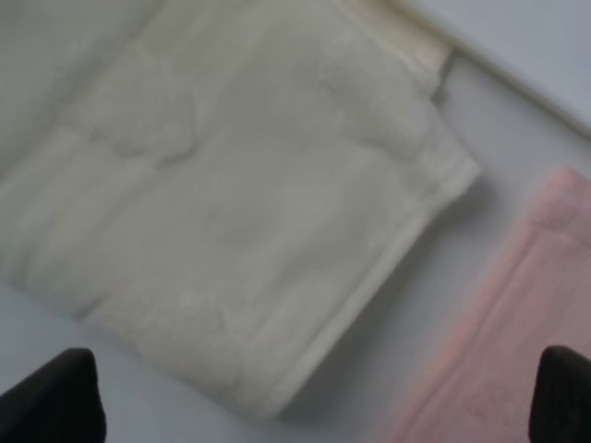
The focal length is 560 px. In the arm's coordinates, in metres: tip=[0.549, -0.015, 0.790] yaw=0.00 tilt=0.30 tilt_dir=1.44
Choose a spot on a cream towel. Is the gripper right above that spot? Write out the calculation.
Cream towel: pixel (222, 212)
Where the gripper would land: (292, 299)
Gap right in the picture ≈ -0.022 m
Gap up in the picture ≈ 0.027 m
Picture right, in the arm's axes = (cos(yaw), sin(yaw)) = (cos(0.00), sin(0.00)) = (1.000, 0.000)
Picture up, in the arm's axes = (-sin(yaw), cos(yaw)) = (0.000, 1.000)
Move = gap right × picture right + gap up × picture up = -0.022 × (1.000, 0.000) + 0.027 × (0.000, 1.000) = (-0.022, 0.027) m
New position = tip + move = (0.549, -0.015) + (-0.022, 0.027) = (0.527, 0.012) m
Distance to move = √((-0.022)² + 0.027²) = 0.035 m
Lined up (within 0.02 m)? 0.035 ≥ 0.02, so no
